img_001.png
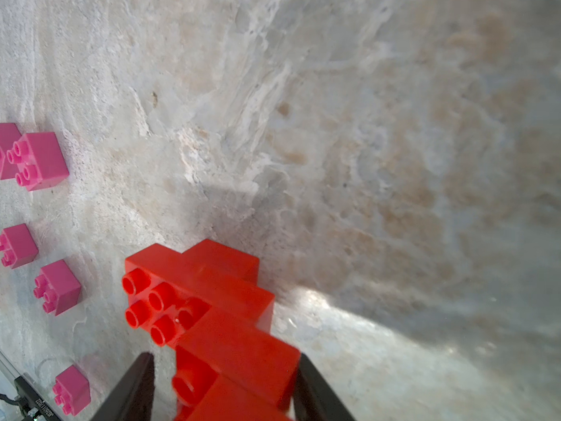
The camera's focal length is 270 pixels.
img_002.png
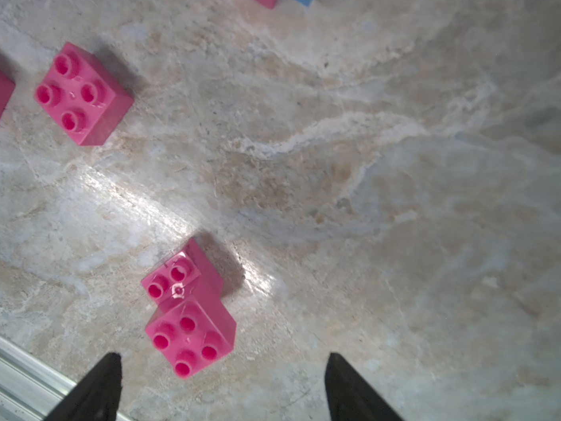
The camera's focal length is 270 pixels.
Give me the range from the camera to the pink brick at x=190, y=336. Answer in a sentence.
The pink brick at x=190, y=336 appears at a camera distance of 0.118 m.
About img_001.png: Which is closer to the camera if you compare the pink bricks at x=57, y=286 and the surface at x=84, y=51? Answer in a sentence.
The pink bricks at x=57, y=286 and the surface at x=84, y=51 differ in depth, and the closer of them is the surface at x=84, y=51.
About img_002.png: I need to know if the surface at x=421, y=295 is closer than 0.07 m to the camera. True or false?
False.
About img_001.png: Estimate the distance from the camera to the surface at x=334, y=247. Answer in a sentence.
The camera is separated from the surface at x=334, y=247 by 0.109 m.
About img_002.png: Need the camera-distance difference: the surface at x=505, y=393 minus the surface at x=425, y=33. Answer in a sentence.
The camera's distance to the surface at x=505, y=393 is greater than its distance to the surface at x=425, y=33 by 0.042 m.
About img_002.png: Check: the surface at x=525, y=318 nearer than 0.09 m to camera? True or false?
False.
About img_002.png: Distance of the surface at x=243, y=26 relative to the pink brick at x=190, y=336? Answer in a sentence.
The pink brick at x=190, y=336 and the surface at x=243, y=26 sit about 0.138 m from each other.
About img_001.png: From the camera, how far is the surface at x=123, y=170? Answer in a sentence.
Measured from the camera, the surface at x=123, y=170 is 0.147 m away.
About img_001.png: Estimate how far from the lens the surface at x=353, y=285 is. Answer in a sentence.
Along the camera's viewing axis, the surface at x=353, y=285 is 0.110 m out.
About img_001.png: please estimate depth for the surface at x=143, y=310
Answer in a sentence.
The surface at x=143, y=310 is at a depth of 0.105 m.
